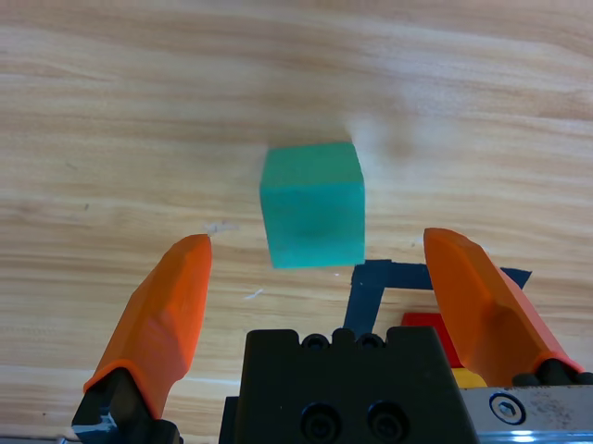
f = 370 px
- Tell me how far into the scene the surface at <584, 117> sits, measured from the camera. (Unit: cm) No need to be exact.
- 16 centimeters, roughly.
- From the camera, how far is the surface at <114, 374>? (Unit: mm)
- 79 millimeters from the camera.
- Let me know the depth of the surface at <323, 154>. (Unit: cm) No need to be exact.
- The depth is 16 centimeters.
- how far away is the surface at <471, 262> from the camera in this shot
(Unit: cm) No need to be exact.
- It's roughly 11 centimeters from the lens.
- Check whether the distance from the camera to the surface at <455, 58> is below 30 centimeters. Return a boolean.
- true
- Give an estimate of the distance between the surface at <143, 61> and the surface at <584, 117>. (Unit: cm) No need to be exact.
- Just about 19 centimeters.
